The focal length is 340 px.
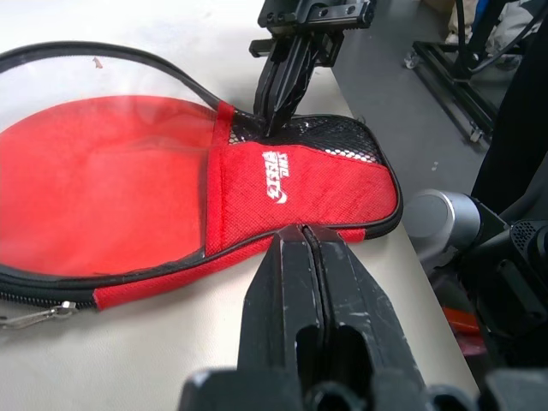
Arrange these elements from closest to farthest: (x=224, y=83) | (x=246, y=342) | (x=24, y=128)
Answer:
(x=246, y=342)
(x=24, y=128)
(x=224, y=83)

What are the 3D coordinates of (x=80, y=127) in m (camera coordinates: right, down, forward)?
(-0.133, -0.055, 0.230)

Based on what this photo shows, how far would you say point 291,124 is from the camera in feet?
0.826

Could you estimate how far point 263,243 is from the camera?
0.183m

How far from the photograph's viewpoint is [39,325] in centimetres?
15.4

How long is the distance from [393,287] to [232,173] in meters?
0.114

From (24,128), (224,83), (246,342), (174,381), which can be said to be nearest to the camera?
(246,342)

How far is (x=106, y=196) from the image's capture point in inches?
7.87

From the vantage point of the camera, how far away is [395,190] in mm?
221

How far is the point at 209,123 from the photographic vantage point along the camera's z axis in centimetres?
24.8

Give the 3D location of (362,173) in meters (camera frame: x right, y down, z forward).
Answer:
(0.059, -0.023, 0.223)

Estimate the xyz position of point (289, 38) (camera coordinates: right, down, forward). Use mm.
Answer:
(11, -113, 225)

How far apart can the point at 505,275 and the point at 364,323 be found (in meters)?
0.305

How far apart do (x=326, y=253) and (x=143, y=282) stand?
11.8 cm

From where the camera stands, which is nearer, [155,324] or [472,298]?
[155,324]

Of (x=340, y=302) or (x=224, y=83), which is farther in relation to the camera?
(x=224, y=83)

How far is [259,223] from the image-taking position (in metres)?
0.186

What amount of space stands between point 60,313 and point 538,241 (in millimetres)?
333

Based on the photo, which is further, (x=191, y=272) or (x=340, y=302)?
(x=191, y=272)

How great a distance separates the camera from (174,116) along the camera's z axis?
248 millimetres

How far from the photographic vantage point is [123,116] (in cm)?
24.2

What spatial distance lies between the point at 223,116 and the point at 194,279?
0.129 meters

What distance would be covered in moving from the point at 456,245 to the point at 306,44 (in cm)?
28.0
